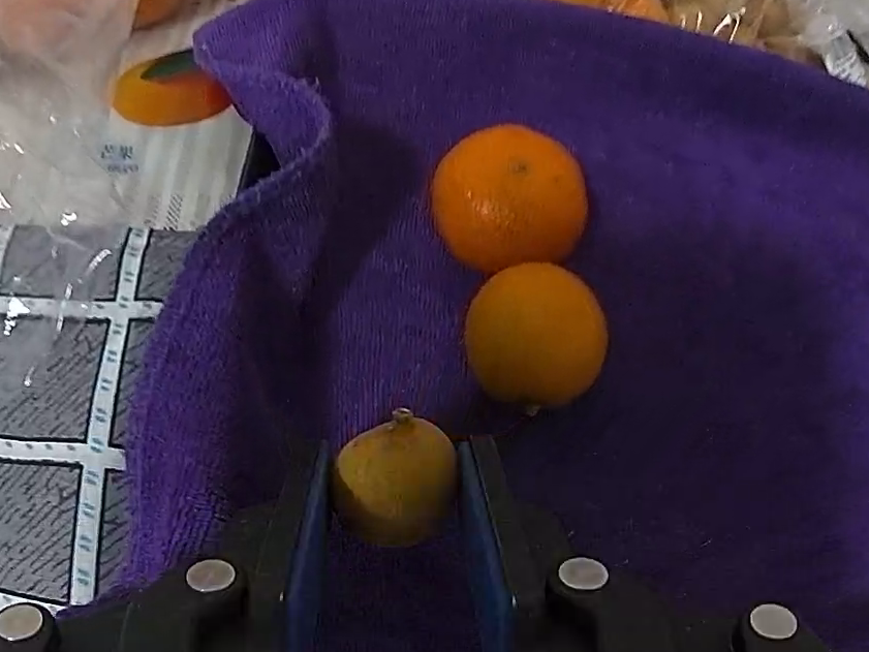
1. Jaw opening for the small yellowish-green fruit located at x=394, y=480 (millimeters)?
Something like 23 mm.
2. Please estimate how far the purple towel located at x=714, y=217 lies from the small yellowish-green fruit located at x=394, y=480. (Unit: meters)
I get 0.150 m.
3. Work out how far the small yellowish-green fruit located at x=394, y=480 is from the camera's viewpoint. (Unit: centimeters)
It's roughly 10.5 cm from the lens.
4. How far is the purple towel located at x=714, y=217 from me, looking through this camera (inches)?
That's 7.6 in.
